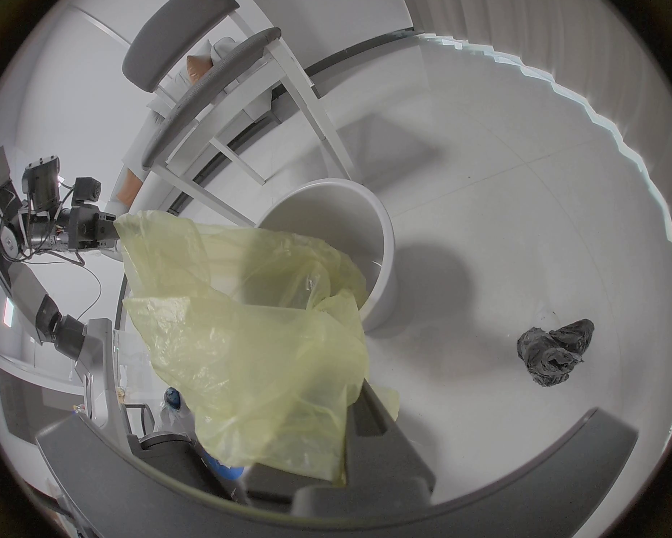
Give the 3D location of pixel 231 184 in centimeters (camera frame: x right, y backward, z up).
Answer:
(-62.1, -96.6, 50.3)

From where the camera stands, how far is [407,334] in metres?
0.352

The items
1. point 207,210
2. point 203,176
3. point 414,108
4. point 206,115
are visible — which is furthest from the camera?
point 203,176

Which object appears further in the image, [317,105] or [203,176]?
[203,176]

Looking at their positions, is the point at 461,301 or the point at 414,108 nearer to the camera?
the point at 461,301

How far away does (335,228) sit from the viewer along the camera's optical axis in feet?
1.120

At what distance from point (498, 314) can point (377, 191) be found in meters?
0.413

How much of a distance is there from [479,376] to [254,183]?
3.493ft

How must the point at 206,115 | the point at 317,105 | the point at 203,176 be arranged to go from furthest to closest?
the point at 203,176 → the point at 317,105 → the point at 206,115

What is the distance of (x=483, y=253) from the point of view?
32.5 cm

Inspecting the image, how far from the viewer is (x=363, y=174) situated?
0.531m

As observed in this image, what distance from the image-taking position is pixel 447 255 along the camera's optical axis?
0.361 m

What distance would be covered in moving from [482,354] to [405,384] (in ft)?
0.516

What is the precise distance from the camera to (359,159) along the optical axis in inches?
22.05

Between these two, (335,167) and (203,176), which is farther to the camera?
(203,176)

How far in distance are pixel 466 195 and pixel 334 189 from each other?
346 millimetres

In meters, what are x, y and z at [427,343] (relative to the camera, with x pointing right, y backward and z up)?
(0.178, -0.330, -0.145)

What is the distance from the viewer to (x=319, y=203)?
0.278 metres

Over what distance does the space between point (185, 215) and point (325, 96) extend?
1381mm

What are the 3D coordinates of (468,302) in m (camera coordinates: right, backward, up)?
(0.258, -0.316, -0.065)

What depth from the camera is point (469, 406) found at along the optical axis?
10.04 inches

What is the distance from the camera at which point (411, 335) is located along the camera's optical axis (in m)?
0.348

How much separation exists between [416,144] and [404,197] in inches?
8.47
